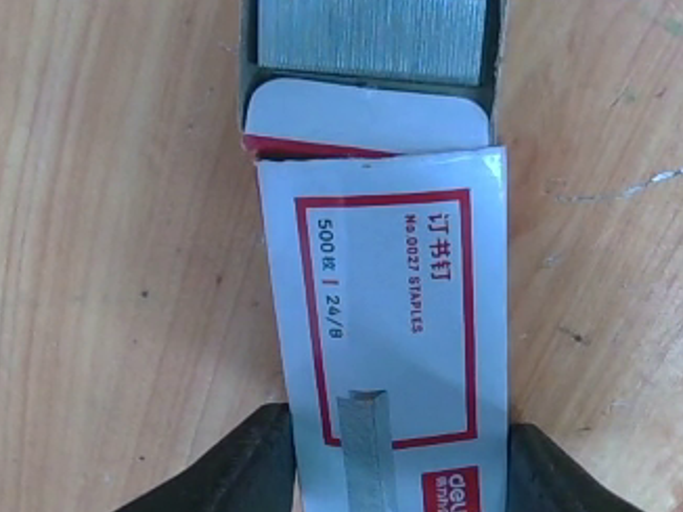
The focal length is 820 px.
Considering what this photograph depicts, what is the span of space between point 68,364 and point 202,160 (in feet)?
0.17

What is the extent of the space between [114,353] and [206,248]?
0.098 ft

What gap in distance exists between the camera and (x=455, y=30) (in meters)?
0.12

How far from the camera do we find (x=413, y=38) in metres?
0.12

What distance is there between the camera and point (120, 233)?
15.1cm

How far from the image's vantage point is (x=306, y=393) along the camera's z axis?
5.32 inches

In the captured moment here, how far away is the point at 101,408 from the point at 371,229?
7.4 centimetres

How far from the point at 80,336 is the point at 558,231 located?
91 mm

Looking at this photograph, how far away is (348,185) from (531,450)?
0.05m

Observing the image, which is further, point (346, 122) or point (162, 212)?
point (162, 212)

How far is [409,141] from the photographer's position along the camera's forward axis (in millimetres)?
122

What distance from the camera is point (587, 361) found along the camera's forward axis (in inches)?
5.53

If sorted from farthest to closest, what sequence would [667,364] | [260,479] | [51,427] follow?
1. [51,427]
2. [667,364]
3. [260,479]

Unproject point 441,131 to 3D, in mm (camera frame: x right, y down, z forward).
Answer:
(15, -18, 122)

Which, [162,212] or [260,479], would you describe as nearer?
[260,479]

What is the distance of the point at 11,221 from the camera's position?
0.15 meters

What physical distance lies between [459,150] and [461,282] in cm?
2.0

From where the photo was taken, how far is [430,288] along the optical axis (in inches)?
4.97

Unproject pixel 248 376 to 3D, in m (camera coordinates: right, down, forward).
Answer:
(-0.017, 0.023, 0.155)

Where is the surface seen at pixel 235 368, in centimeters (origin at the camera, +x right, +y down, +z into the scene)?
(-2.0, 2.1, 15.5)

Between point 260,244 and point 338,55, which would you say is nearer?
point 338,55

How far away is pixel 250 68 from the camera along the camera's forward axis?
127mm

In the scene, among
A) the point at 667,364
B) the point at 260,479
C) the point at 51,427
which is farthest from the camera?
the point at 51,427
